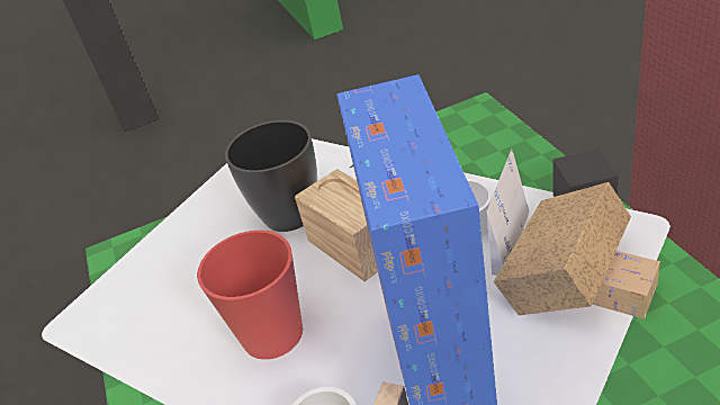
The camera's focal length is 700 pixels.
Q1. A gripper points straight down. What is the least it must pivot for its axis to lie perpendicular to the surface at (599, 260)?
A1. 58°

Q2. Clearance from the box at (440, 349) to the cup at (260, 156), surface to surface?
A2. 146 millimetres

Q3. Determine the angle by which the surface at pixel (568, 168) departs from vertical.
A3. 90°

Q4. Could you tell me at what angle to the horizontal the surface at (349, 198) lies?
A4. 0°

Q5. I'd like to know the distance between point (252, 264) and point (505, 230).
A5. 235 millimetres

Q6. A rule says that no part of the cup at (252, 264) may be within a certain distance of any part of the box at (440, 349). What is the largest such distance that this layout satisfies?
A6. 67 millimetres

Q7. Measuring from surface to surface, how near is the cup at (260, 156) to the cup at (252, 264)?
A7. 84 millimetres

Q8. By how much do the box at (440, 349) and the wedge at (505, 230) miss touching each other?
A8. 46 millimetres

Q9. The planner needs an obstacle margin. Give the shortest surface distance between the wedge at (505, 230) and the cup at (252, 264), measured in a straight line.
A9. 171 millimetres

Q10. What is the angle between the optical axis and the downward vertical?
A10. 51°

